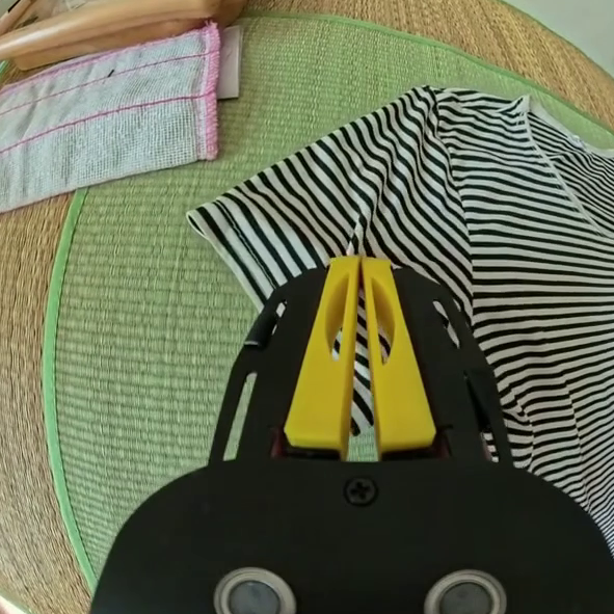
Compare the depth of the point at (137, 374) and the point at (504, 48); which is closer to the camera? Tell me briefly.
The point at (137, 374), I think.
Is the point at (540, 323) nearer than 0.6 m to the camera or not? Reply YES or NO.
YES
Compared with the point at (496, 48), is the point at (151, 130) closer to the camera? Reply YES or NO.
YES
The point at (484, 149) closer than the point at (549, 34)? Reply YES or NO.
YES
